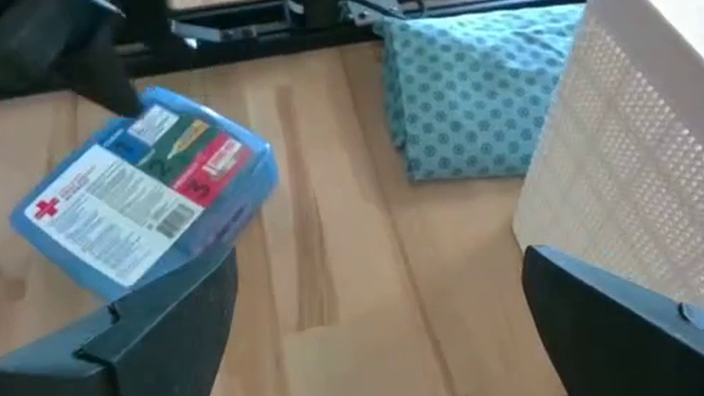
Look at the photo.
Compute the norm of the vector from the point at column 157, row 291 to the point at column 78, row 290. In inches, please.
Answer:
About 12.3 in.
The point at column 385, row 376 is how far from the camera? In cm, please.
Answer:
About 30.7 cm.
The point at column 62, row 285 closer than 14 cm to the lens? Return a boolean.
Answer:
False
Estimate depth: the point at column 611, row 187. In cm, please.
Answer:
About 21.8 cm.
